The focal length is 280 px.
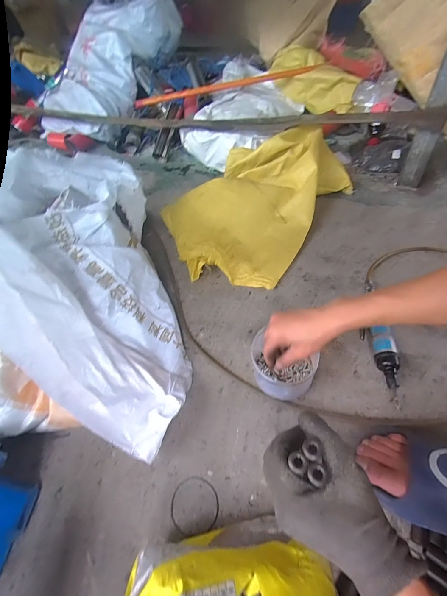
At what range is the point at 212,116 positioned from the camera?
1.021m

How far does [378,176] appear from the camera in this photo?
36.92 inches

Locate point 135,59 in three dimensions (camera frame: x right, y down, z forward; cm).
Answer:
(-40.3, -108.5, 126.2)

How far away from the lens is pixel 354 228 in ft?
2.607

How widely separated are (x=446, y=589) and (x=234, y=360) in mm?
408

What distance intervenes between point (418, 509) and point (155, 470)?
1.256 feet

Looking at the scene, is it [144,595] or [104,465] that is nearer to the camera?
[144,595]

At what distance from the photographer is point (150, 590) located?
1.027 ft

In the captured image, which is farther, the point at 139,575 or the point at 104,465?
the point at 104,465

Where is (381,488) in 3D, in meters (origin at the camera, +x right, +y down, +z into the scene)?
(0.219, 0.265, 0.398)

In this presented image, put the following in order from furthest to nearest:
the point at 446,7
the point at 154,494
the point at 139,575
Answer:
the point at 446,7 → the point at 154,494 → the point at 139,575

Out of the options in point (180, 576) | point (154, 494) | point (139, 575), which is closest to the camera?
point (180, 576)

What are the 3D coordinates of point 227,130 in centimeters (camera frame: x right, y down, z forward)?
(1.4, -58.0, 96.3)

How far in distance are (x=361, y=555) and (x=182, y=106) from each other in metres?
1.431

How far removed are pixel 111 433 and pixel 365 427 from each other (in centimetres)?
42.0

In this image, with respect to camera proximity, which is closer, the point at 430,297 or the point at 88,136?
the point at 430,297

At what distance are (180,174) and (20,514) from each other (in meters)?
1.094

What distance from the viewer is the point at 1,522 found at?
1.368ft

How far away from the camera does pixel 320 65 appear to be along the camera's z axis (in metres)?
1.106

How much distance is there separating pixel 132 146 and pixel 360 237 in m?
1.069

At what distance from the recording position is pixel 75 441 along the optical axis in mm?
516

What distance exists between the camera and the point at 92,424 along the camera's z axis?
46.3 cm

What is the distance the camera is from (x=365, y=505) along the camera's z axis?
0.806ft
